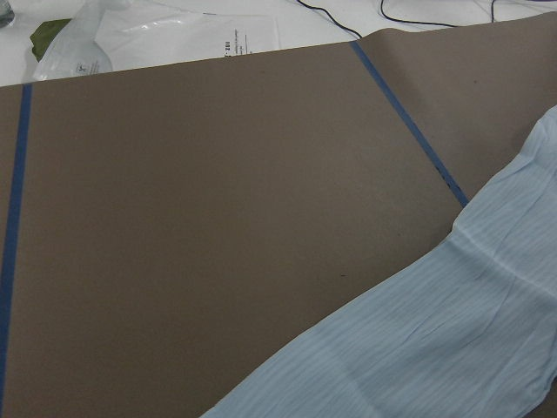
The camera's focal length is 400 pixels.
Prompt: What's the distance from my viewpoint to point (x=148, y=78) (cm)?
Response: 47 cm.

Prompt: distance point (x=415, y=317) and point (x=547, y=48)
Give it in cm.
Response: 47 cm.

Prompt: Depth order question: does point (x=451, y=118) come after point (x=288, y=354) going away from the camera?
Response: Yes.

Prompt: What's the distance from my viewpoint to point (x=415, y=317) (cm)?
Response: 32 cm.

